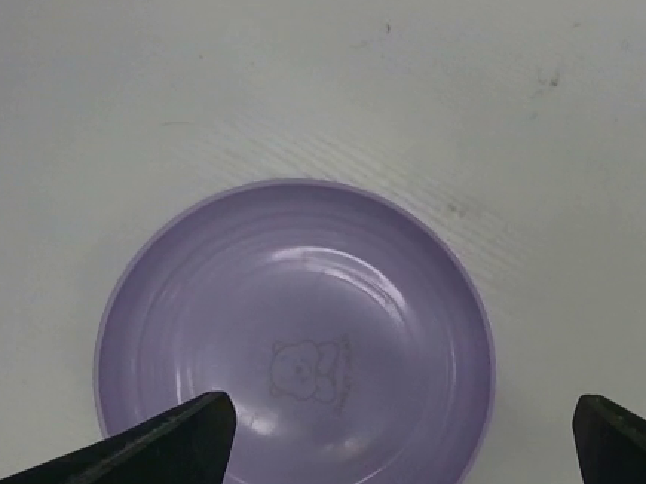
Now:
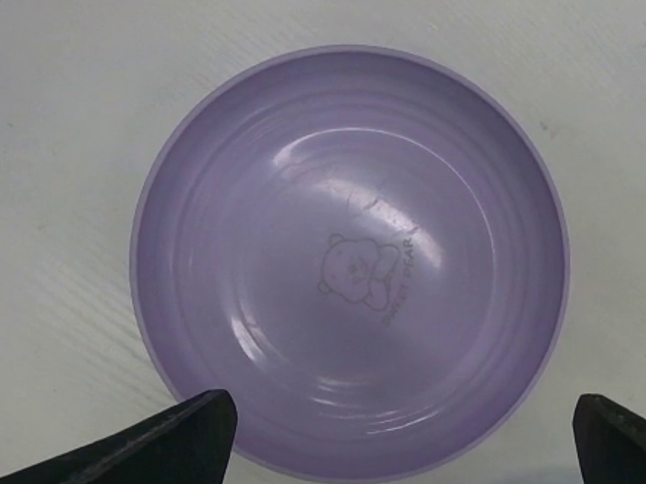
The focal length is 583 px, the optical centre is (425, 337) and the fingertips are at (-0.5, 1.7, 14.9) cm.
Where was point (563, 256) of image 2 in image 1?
[486, 337]
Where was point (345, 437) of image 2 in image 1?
out of view
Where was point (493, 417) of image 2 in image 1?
out of view
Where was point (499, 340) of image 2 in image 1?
[442, 415]
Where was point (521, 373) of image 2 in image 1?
[466, 443]
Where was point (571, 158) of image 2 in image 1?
[483, 232]
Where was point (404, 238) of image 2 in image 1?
[340, 334]
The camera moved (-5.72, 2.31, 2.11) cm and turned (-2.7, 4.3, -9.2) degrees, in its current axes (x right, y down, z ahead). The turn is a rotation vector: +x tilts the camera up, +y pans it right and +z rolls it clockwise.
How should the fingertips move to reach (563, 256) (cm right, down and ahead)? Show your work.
Same point in image 1: (486, 337)
Lens distortion: small
Corrected for the turn = (486, 337) rotated by (2.7, -4.3, 9.2) degrees = (444, 316)
Parallax in x = 444 - 563 = -119 px
Pixels from centre = 444 - 425 = 19 px
Depth = (focal length * move right - pixels from centre * move ahead) / parallax = (583 * (-5.72) - 19 * 2.11) / (-119) = (-3334.76 - 40.09) / (-119) = -3374.85 / (-119) = 28.4 cm
Right of the camera = (x - centre x) * depth / focal length = (563 - 425) * 28.4 / 583 = 6.7 cm
Down from the camera = (y - centre y) * depth / focal length = (256 - 337) * 28.4 / 583 = -3.9 cm
Offset = (right, down, depth) - fingertips = (6.7, -3.9, 28.4) - (-0.5, 1.7, 14.9) = (7.2, -5.6, 13.5) cm
Between the fingers? no
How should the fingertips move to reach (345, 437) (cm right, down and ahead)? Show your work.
Same point in image 1: out of view, so can't triangulate
Depth by eye ≈ 28.7 cm
Right of the camera = (x - centre x) * depth / focal length = (345 - 425) * 28.7 / 583 = -3.9 cm
Down from the camera = (y - centre y) * depth / focal length = (437 - 337) * 28.7 / 583 = 4.9 cm
Offset = (right, down, depth) - fingertips = (-3.9, 4.9, 28.7) - (-0.5, 1.7, 14.9) = (-3.4, 3.2, 13.8) cm
Between the fingers? no
